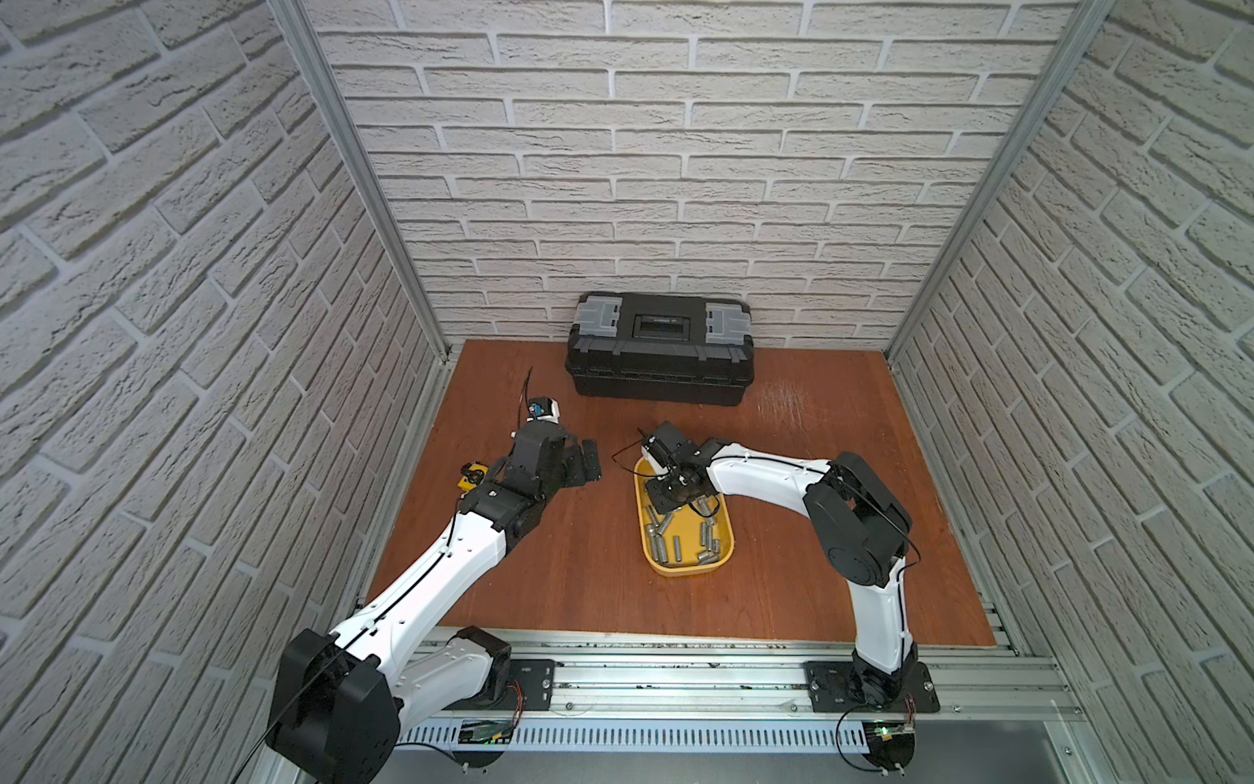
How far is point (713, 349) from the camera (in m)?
0.996
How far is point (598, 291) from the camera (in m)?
1.113
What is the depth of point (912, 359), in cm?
120.5
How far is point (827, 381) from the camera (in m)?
1.186
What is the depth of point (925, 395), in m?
1.145
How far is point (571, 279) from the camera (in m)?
1.112
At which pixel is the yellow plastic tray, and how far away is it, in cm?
(678, 541), 90.5 cm
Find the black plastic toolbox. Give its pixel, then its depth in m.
(630, 347), 1.005 m
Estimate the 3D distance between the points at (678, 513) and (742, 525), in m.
0.130
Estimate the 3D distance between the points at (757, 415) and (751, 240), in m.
0.394
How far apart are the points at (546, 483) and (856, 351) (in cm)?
95.2
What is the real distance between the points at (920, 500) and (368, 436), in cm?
112.8
